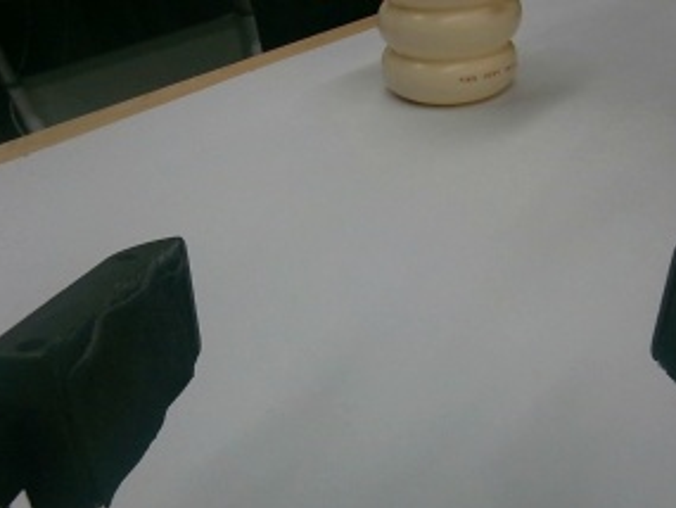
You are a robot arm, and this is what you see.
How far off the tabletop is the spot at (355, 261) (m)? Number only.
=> 0.000
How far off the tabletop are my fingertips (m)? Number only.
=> 0.077
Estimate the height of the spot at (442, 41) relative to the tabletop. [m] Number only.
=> 0.050
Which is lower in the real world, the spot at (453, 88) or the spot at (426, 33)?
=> spot at (453, 88)
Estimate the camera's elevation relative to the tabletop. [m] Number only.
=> 0.152
